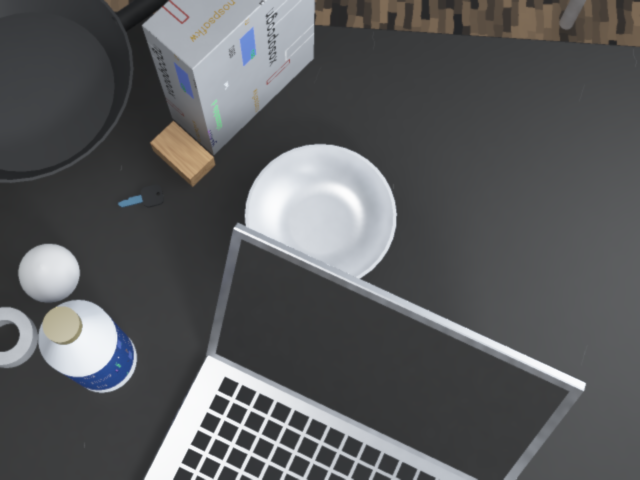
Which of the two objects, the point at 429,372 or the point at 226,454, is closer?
the point at 429,372

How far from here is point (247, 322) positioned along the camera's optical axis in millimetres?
900

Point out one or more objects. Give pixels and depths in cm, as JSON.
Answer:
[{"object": "bowl", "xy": [325, 207], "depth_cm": 101.6}, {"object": "box", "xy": [227, 59], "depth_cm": 88.3}]

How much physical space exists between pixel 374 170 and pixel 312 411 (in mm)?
249

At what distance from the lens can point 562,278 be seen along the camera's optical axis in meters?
1.002

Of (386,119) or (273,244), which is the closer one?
(273,244)

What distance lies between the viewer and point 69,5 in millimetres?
1060

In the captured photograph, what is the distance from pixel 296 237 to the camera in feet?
3.300

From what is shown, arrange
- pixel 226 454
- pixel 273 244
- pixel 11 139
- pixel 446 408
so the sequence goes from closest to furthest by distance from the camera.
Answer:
1. pixel 273 244
2. pixel 446 408
3. pixel 226 454
4. pixel 11 139

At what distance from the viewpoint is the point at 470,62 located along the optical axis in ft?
3.506

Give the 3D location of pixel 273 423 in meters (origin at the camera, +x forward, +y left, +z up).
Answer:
(0.944, 0.045, -0.177)

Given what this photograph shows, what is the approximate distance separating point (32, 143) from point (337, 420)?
1.411 ft

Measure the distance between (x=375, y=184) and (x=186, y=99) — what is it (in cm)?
21.0

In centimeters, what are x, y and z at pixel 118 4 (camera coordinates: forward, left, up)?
(201.6, 41.4, 48.4)

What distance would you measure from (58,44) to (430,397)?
0.554 meters

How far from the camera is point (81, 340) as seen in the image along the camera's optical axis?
0.822m

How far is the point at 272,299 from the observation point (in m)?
0.863

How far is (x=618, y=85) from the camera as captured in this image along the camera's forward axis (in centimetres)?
106.3
